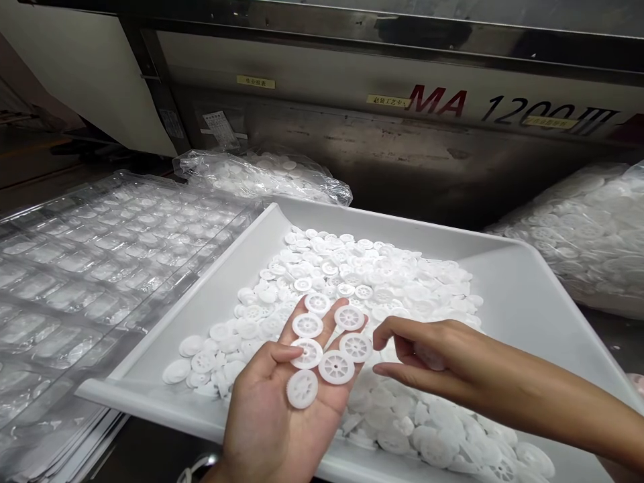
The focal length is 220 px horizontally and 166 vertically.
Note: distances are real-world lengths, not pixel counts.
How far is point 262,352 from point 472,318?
34.3cm

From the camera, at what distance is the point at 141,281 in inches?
10.81

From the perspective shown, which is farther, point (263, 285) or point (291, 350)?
point (263, 285)

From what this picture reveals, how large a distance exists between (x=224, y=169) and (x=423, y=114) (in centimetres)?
39.6

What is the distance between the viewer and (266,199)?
0.421 m

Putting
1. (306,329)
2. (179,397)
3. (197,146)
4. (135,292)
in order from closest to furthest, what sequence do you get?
(306,329)
(179,397)
(135,292)
(197,146)

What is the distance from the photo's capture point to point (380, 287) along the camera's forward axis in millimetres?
340

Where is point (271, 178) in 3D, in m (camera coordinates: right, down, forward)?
(-0.094, -0.156, 0.395)

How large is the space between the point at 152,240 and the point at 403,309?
40.7 cm

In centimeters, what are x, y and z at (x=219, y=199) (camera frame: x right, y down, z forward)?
(-21.8, -11.8, 44.0)

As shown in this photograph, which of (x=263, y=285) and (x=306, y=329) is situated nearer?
(x=306, y=329)

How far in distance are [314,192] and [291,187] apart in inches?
1.85

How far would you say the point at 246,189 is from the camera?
1.313 ft

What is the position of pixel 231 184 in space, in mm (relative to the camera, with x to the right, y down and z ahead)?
(-181, -152, 417)

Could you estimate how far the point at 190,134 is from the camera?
19.45 inches

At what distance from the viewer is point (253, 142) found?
48.5 centimetres

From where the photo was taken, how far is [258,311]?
0.994 feet

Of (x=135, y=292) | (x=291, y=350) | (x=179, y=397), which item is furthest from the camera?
(x=135, y=292)

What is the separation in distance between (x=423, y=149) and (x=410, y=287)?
36.4cm

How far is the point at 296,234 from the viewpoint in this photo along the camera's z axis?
434 mm

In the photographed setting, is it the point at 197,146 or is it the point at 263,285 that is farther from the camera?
the point at 197,146

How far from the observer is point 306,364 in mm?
166

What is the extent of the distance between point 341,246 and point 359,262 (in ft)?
0.213
